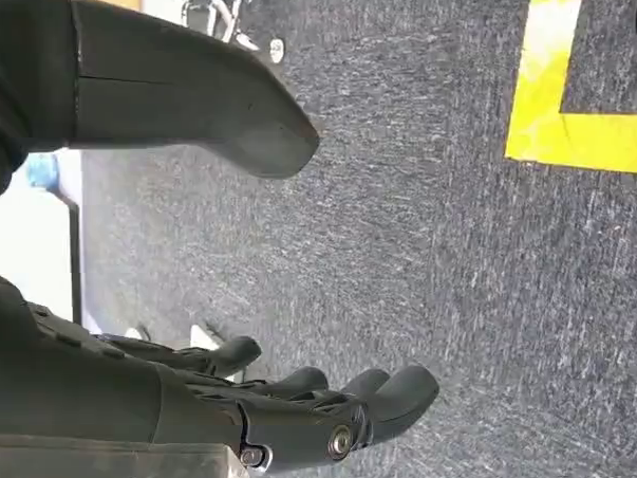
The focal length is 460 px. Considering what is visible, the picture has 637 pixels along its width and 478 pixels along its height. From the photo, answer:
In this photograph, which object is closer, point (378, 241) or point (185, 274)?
point (378, 241)

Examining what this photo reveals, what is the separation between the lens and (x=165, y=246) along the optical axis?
1557 millimetres

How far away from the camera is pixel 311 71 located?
0.88 m

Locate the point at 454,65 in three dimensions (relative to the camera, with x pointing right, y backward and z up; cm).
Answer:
(18.9, -64.1, 24.3)

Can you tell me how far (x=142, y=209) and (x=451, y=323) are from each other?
133.2cm

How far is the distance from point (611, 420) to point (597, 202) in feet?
0.84

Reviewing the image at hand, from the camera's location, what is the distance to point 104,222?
211.6cm

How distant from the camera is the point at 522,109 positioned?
0.58 meters

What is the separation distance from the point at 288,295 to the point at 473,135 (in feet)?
1.78

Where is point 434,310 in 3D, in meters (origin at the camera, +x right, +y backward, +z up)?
(0.180, -0.714, -0.111)

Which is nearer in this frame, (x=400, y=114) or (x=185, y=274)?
(x=400, y=114)

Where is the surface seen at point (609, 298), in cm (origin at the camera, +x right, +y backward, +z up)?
(33.1, -52.5, -6.8)

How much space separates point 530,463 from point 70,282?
106.77 inches

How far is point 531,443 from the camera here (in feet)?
2.01

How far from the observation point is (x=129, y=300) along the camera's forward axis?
6.400ft

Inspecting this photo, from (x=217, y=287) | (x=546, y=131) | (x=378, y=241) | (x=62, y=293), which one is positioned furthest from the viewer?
(x=62, y=293)

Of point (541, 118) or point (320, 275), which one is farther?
point (320, 275)

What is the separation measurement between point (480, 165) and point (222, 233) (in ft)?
2.51

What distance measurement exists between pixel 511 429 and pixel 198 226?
98.9 cm

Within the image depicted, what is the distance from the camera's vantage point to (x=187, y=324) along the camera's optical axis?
1486 millimetres

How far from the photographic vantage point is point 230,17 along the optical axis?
1030mm

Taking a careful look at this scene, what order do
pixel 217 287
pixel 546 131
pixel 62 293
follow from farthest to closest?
pixel 62 293 → pixel 217 287 → pixel 546 131

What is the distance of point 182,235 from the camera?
142.8 cm
